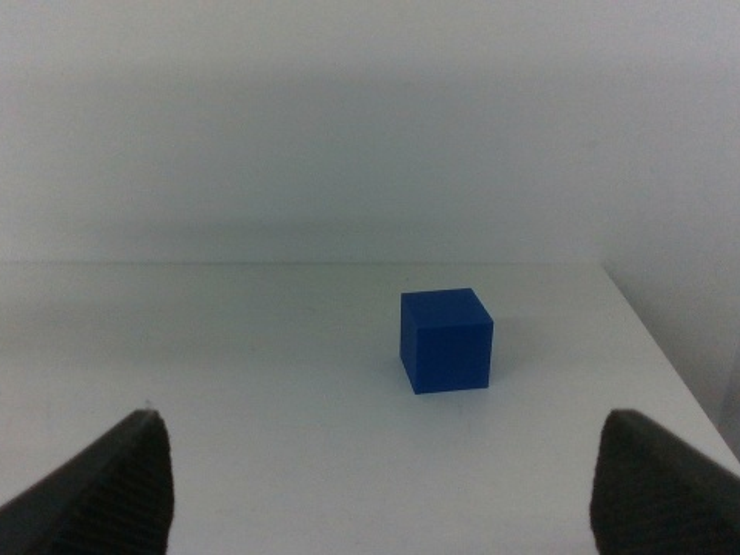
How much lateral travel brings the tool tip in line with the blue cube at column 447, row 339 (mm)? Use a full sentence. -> Relative to the jaws, the side-to-side position of the blue cube at column 447, row 339 is 58mm right.
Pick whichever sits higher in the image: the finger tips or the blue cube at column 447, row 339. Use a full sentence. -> In the image, the blue cube at column 447, row 339 appears higher than the finger tips.
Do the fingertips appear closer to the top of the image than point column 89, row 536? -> Yes.
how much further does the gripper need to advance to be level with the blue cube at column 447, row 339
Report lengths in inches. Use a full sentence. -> The axial distance from the jaws to the blue cube at column 447, row 339 is 11.8in.
